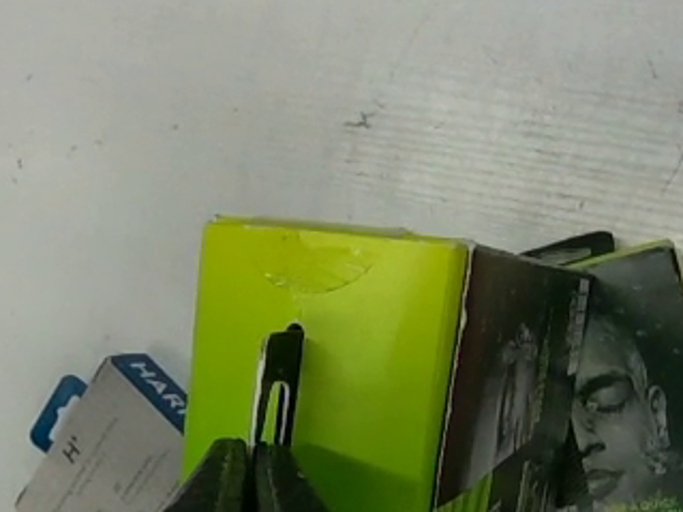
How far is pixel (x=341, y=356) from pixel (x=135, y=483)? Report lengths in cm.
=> 29.7
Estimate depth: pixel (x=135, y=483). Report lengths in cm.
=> 41.4
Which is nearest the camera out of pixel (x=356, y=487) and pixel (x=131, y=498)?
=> pixel (x=356, y=487)
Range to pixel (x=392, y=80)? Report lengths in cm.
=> 40.9
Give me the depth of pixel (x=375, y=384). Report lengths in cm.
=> 15.1
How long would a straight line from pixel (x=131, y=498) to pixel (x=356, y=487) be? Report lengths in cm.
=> 29.6
